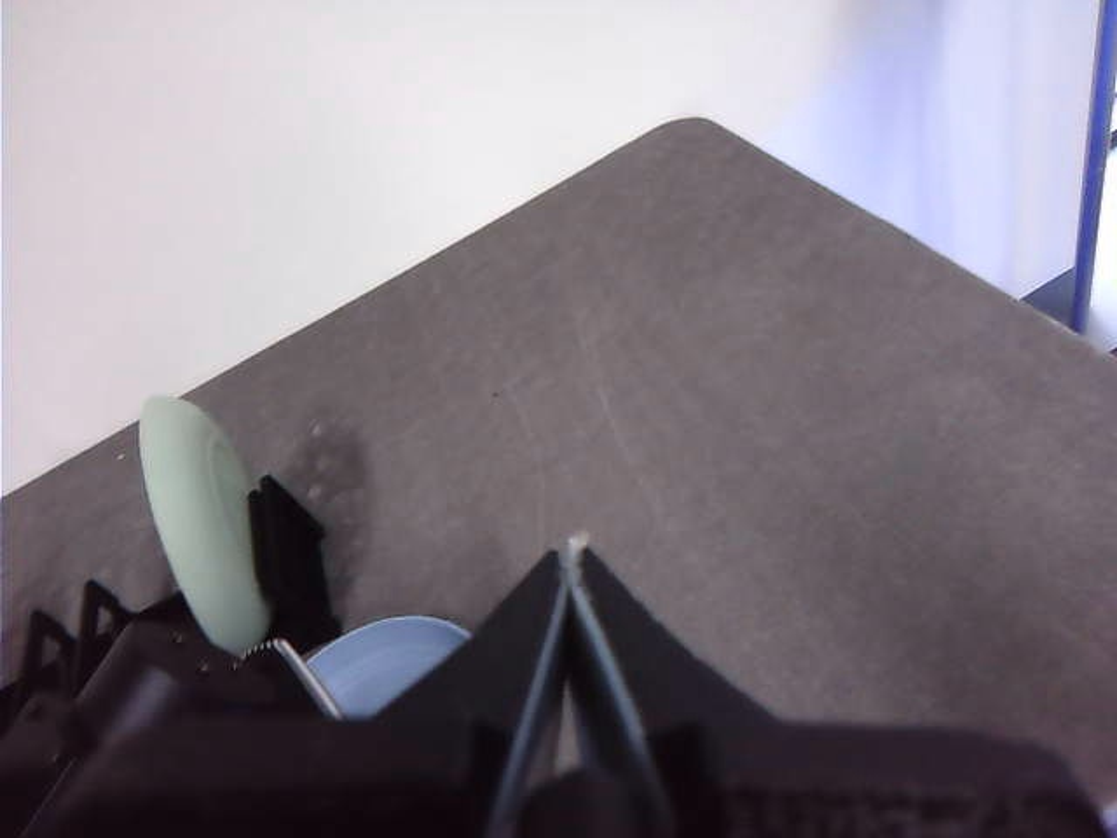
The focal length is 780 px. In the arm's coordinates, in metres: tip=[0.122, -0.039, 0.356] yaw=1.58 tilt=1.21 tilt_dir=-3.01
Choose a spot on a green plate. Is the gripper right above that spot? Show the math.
Green plate: at (203, 526)
Going straight down, the gripper lands: below the picture
Gap right in the picture ≈ -0.296 m
Gap up in the picture ≈ 0.227 m
Picture right, in the arm's axes = (cos(yaw), sin(yaw)) = (cos(1.58), sin(1.58)) = (-0.009, 1.000)
Picture up, in the arm's axes = (-sin(yaw), cos(yaw)) = (-1.000, -0.009)
Move = gap right · picture right + gap up · picture up = -0.296 · (-0.009, 1.000) + 0.227 · (-1.000, -0.009) = (-0.224, -0.298) m
Goal = tip + move = (0.122, -0.039) + (-0.224, -0.298) = (-0.102, -0.337) m
Distance to move = √((-0.224)² + (-0.298)²) = 0.373 m
Lined up (within 0.02 m)? 0.373 ≥ 0.02, so no
